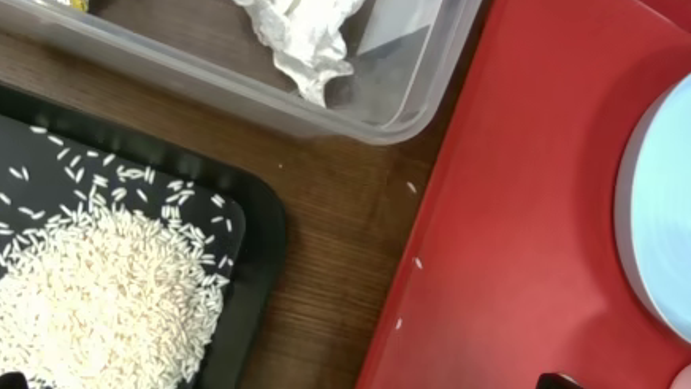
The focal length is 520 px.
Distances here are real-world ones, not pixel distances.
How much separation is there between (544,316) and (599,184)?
0.284 ft

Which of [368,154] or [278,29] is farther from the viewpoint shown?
[368,154]

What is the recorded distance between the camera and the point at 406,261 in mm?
279

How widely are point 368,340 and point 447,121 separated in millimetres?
127

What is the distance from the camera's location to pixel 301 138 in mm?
261

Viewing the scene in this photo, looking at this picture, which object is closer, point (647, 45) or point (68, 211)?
point (68, 211)

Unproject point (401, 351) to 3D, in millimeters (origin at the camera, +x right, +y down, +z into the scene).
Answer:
(30, 85, 281)

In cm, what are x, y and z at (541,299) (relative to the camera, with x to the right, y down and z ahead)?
(11.4, 6.2, 31.3)

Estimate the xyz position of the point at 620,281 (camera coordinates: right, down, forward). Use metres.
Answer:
(0.168, 0.054, 0.335)

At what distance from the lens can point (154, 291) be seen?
232mm

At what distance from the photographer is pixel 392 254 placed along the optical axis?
0.921 feet

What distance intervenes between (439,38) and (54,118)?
0.161 metres

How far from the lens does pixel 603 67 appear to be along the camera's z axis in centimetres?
32.8

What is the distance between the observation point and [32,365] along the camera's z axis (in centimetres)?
21.1

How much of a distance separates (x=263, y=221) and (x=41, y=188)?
0.334 feet

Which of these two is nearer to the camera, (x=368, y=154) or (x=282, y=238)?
(x=282, y=238)

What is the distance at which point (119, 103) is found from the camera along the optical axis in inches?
9.02

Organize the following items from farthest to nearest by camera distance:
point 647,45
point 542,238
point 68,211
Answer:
point 647,45 → point 542,238 → point 68,211

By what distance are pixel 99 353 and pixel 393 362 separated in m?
0.151

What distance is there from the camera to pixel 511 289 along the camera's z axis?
30.6 cm

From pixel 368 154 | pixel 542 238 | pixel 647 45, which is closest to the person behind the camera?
pixel 368 154

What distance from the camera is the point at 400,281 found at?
278 millimetres

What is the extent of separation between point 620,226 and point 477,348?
0.383 feet
